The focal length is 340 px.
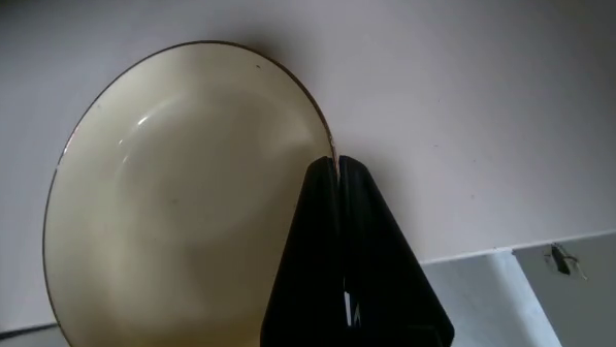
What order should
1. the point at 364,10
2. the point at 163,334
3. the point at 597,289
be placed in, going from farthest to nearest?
the point at 597,289, the point at 364,10, the point at 163,334

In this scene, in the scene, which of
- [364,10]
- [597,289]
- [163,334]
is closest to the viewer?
[163,334]

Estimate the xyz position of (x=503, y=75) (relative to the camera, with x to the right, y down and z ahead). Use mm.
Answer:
(109, -54, 191)

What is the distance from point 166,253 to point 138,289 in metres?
0.021

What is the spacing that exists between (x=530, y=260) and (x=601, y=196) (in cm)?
26.7

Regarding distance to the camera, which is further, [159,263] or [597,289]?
[597,289]

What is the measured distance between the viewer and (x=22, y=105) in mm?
283

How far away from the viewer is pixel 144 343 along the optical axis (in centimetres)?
15.6

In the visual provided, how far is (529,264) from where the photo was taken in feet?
1.296

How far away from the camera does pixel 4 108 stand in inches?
11.35

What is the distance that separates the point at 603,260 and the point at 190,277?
0.995 feet

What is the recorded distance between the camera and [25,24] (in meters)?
0.298

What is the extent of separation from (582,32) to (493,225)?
118 mm

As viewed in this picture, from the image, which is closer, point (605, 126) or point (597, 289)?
point (605, 126)

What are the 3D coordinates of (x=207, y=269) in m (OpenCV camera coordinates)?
(-0.050, 0.048, 0.171)

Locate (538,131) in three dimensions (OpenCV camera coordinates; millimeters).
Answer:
(120, -22, 179)

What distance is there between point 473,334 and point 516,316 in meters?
0.068

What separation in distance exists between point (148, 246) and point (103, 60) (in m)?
0.173

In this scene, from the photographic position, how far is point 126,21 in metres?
0.273

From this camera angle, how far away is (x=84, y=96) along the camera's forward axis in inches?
10.44

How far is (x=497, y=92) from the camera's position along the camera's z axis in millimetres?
189

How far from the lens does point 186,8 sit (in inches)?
10.30

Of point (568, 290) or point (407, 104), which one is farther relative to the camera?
point (568, 290)
